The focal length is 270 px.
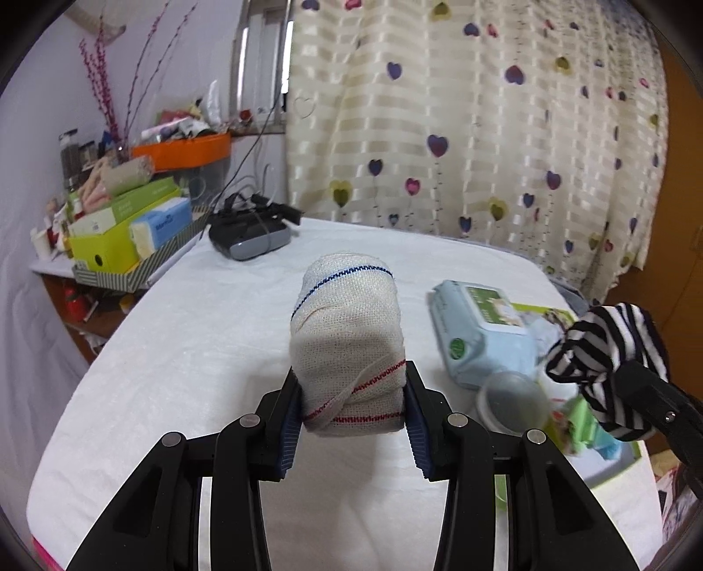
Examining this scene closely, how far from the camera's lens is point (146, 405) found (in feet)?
0.657

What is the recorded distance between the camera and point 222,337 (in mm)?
290

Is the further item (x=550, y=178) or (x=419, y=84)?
(x=550, y=178)

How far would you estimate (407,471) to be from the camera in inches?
7.48

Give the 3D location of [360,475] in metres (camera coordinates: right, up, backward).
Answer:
(0.007, -0.144, -0.186)

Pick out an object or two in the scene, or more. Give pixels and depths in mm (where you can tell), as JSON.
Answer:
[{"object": "white table", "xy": [176, 374], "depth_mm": 239}, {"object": "cluttered shelf", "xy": [119, 229]}, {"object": "heart-print curtain", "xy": [483, 132], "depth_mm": 544}, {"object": "cream bandage roll", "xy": [347, 334], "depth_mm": 93}]

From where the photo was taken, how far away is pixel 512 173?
0.616m

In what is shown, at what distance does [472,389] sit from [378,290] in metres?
0.219

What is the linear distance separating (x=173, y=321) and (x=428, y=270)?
40.5 cm

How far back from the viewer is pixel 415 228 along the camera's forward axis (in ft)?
2.497

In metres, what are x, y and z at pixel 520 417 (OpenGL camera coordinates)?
(0.140, -0.098, -0.175)

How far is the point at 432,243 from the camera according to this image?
0.541 m

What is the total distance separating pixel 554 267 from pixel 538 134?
49.3cm

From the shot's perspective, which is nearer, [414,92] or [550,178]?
[414,92]

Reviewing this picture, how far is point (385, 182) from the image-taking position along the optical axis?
0.655 metres

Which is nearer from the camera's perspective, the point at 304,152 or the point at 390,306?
the point at 390,306

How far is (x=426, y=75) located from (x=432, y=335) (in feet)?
2.153

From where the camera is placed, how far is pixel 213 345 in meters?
0.279
